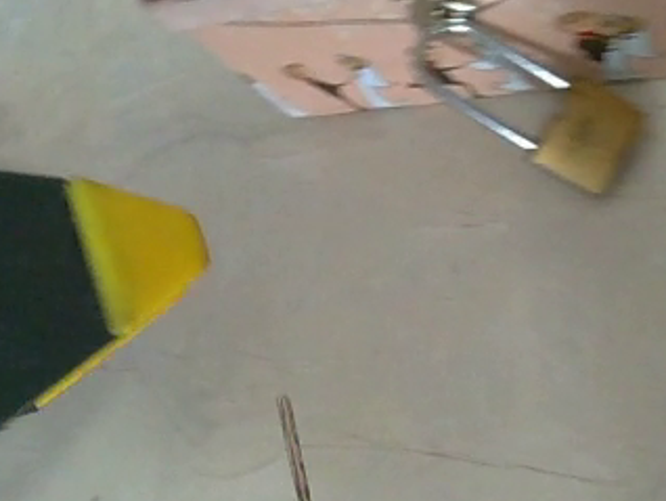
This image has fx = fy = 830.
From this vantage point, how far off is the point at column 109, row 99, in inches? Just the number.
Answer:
18.8
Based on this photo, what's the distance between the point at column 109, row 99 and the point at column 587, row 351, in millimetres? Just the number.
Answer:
330
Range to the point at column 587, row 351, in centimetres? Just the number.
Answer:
24.5
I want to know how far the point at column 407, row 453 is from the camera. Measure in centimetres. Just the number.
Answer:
26.9
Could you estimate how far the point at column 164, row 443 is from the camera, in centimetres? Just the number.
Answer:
34.2
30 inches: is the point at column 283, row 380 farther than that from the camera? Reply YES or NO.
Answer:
NO
